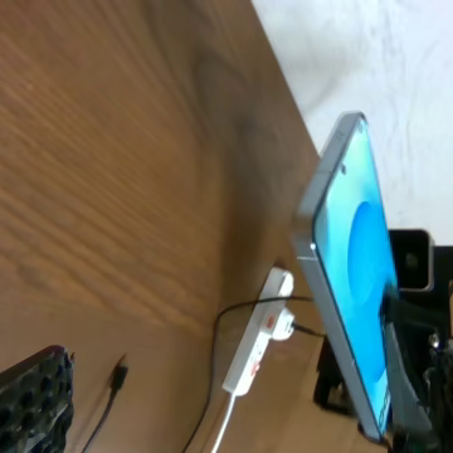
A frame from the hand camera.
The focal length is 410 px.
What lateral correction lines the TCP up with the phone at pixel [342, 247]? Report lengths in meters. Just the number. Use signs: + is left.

-0.033

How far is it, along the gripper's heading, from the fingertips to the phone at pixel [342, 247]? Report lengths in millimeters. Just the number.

55

